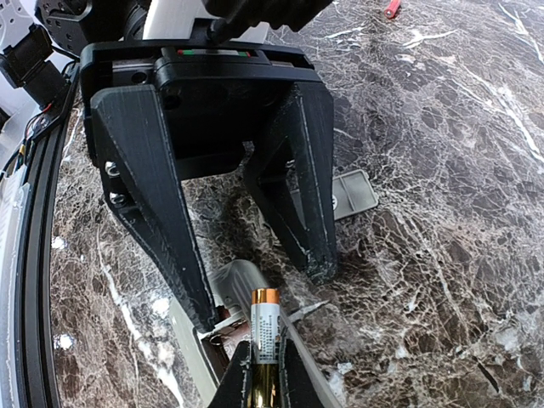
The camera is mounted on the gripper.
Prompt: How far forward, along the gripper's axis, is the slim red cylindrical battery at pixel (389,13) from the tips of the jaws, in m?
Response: about 0.222 m

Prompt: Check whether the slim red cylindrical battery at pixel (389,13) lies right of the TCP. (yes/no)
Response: yes

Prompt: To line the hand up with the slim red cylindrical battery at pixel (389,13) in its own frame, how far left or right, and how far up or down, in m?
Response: right 0.122 m and up 0.160 m

